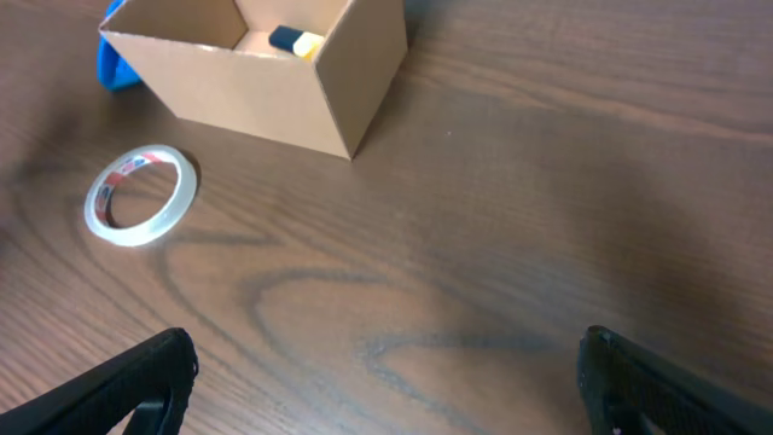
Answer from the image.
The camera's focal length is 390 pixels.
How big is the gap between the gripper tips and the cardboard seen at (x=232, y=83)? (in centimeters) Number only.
25.6

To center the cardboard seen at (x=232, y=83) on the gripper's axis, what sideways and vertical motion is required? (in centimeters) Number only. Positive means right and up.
(-11.1, 4.0)

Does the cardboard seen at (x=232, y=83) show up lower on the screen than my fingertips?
no

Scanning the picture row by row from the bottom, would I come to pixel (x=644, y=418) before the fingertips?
yes

